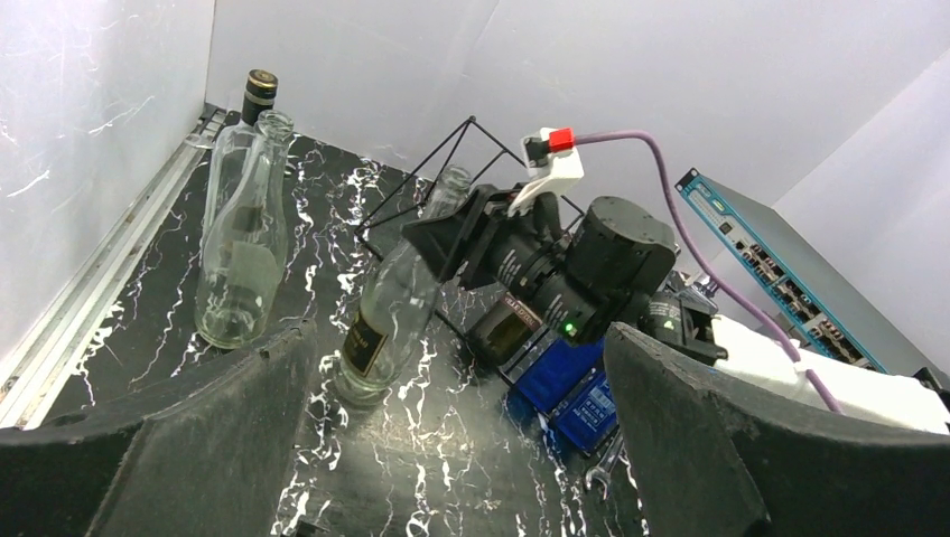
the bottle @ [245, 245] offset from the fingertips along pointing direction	24 centimeters
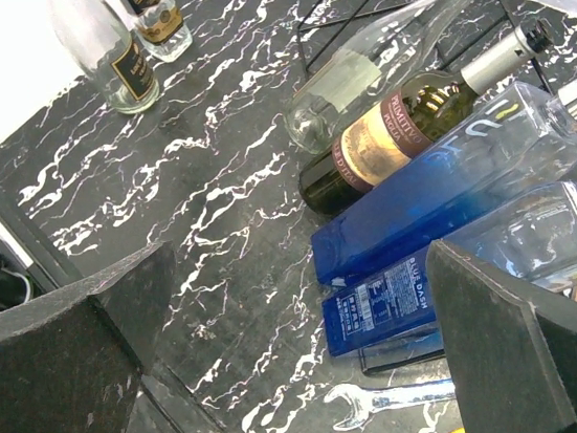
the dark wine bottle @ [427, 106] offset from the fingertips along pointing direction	24 centimeters
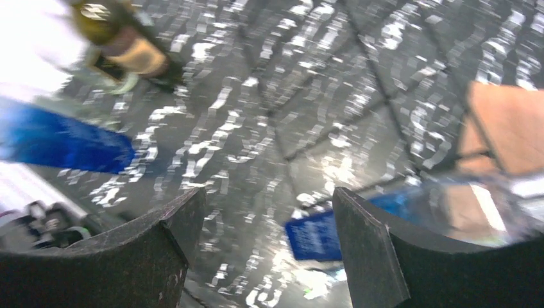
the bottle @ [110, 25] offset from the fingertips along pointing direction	28 centimeters
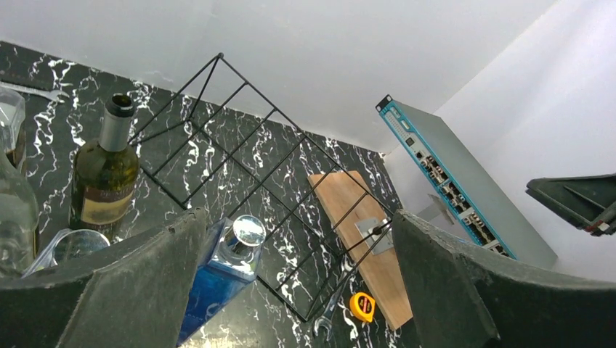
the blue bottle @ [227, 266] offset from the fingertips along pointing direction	5 centimeters
